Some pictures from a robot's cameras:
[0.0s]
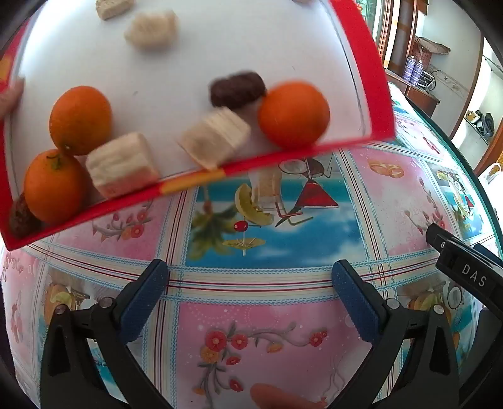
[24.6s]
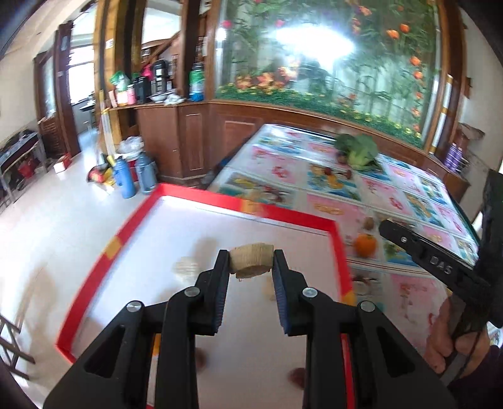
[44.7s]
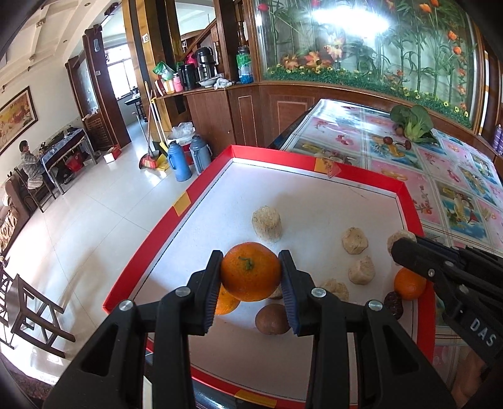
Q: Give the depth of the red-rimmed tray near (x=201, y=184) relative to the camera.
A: 0.224 metres, roughly.
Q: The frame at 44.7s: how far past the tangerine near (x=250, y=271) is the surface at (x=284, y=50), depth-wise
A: About 0.917 metres.
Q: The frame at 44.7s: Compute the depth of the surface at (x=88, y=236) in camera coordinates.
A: I'd say 1.262 metres.
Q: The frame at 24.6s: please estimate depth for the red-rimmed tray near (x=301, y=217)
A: Estimated at 0.256 metres.
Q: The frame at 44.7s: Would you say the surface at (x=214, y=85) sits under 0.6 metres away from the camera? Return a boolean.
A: false
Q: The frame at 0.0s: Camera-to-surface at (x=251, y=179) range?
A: About 0.153 metres from the camera.
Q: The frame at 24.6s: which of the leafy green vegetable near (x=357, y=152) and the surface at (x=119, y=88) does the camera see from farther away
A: The surface at (x=119, y=88), it's more distant.
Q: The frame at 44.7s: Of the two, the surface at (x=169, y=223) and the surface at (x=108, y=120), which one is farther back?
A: The surface at (x=108, y=120) is the more distant one.
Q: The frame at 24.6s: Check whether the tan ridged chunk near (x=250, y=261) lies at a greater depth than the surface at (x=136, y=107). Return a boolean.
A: false
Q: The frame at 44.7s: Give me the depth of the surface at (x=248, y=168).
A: 0.269 metres or so.
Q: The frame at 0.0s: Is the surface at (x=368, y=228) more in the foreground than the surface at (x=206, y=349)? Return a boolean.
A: false
